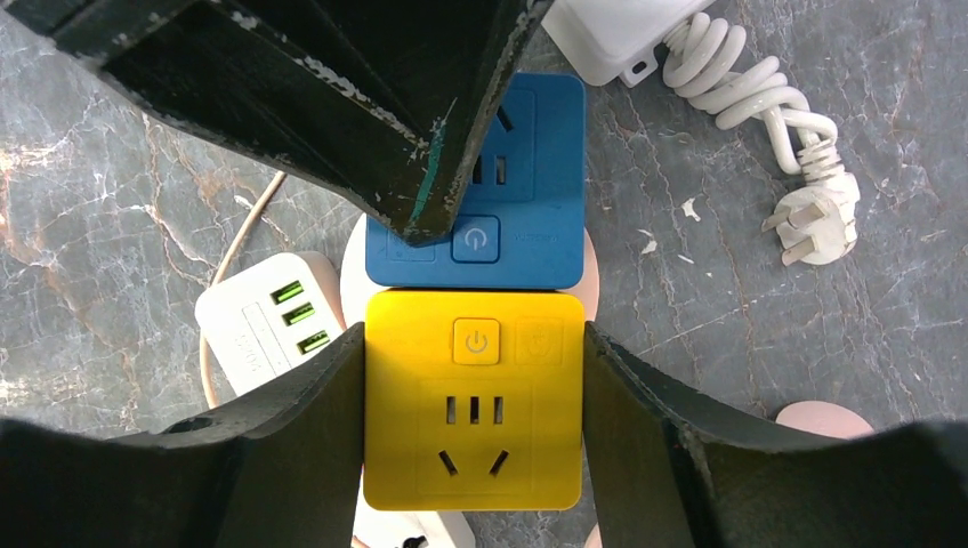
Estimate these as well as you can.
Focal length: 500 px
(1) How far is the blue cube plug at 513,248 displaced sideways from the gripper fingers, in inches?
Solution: 0.4 inches to the right
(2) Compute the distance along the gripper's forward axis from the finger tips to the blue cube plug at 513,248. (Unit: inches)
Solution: about 0.3 inches
